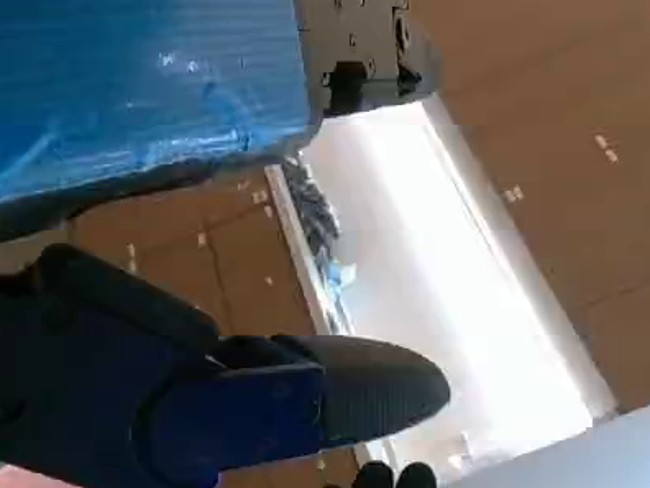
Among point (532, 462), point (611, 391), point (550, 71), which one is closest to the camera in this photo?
point (532, 462)

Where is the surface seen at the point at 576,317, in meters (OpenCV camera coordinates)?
(0.717, 0.211, 1.815)

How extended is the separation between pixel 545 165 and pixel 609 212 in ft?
0.905

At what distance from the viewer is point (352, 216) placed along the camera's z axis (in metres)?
2.453

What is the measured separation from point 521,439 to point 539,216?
69.7 cm

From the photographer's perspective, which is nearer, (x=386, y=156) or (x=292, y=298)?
(x=292, y=298)

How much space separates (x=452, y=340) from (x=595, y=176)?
0.692m

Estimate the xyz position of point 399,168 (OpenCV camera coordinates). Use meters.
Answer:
(0.288, -0.288, 2.512)

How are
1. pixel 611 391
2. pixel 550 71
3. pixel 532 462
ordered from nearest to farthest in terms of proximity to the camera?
pixel 532 462 < pixel 611 391 < pixel 550 71

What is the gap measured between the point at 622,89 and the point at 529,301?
0.860 meters

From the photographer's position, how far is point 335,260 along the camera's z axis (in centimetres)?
233.6

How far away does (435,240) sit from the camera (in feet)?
7.461

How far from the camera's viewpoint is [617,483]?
85.1 cm

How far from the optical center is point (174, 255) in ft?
7.355

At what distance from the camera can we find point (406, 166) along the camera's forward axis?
2.504m

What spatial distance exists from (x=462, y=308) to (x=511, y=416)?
393 mm

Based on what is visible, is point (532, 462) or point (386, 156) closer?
point (532, 462)

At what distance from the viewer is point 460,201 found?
2.330m

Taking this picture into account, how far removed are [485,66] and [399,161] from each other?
1.556 ft

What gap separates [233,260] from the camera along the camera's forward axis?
85.36 inches

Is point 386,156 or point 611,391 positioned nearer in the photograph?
point 611,391

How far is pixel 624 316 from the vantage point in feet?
5.824

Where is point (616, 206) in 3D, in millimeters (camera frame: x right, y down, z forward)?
(893, -114, 1975)
